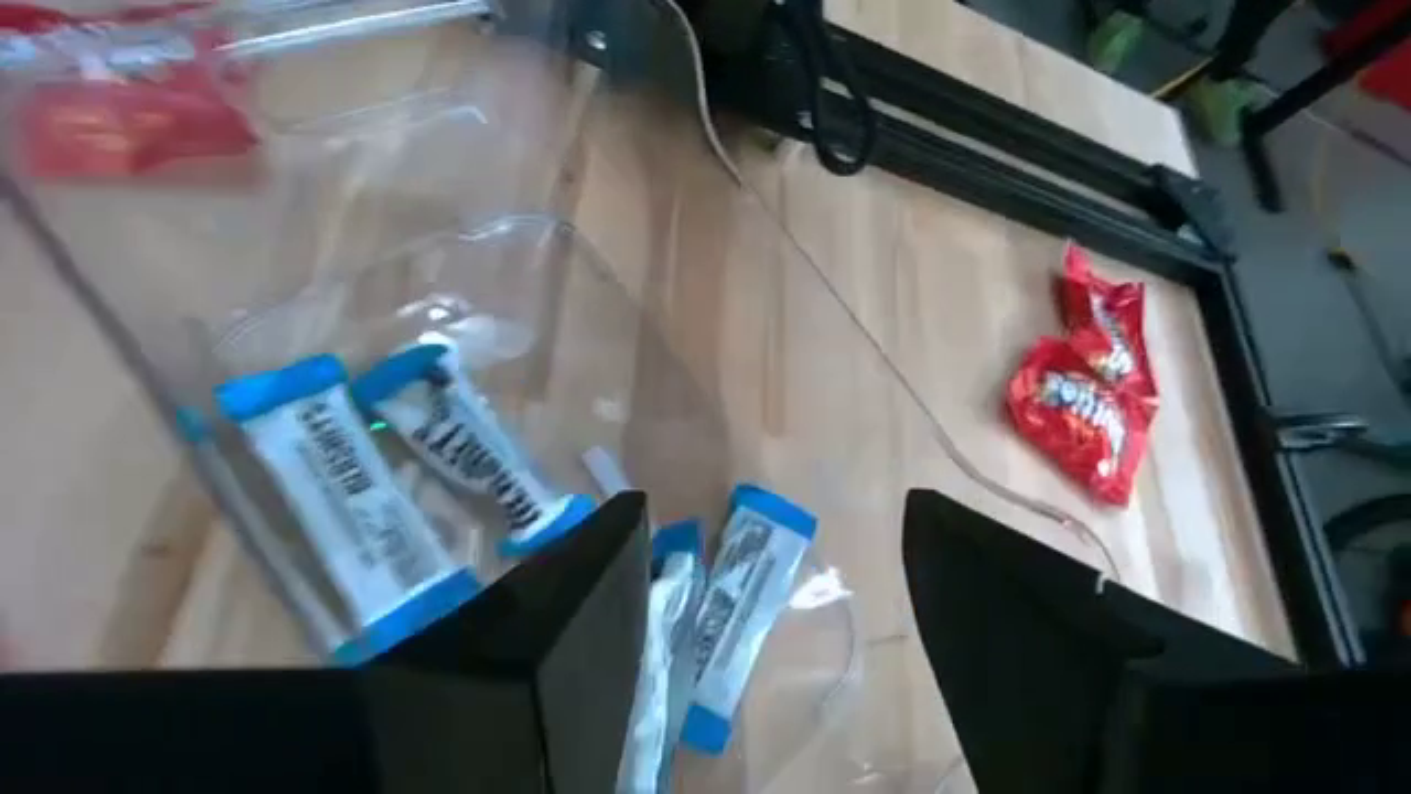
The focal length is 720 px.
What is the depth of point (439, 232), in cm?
27.5
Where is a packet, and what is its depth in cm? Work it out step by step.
Location: (1085, 420)
Endpoints: (1016, 372), (1139, 462)
Apparent span = √((1139 - 1016)² + (462 - 372)²) = 152 px
Physical span ≈ 8.2 cm
Depth = focal length × physical span / apparent span = 720 × 8.2 / 152 = 38.8 cm
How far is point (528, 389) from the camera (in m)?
0.265
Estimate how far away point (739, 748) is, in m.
0.244
